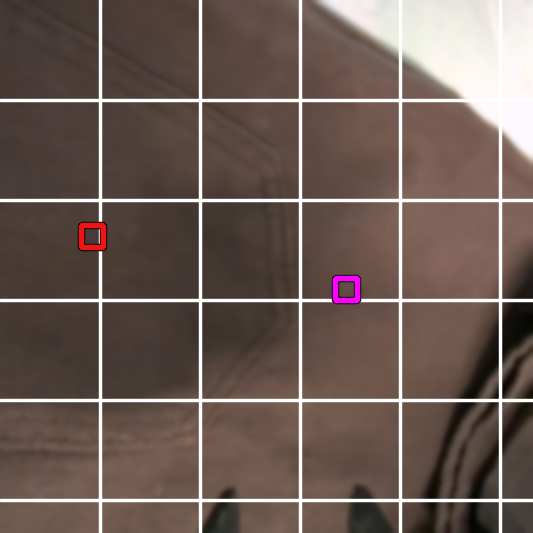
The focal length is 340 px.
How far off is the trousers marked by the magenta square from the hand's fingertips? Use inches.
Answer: The distance separating the trousers marked by the magenta square from the fingertips is 3.4 inches.
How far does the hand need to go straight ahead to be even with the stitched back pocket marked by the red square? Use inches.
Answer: The approach depth from the fingertips to the stitched back pocket marked by the red square is about 2.3 inches.
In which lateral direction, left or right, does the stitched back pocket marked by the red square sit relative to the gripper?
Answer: Relative to the end effector, the stitched back pocket marked by the red square falls on the left.
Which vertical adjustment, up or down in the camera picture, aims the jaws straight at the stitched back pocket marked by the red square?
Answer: For the jaws to point directly at the stitched back pocket marked by the red square, the camera frame direction is up.
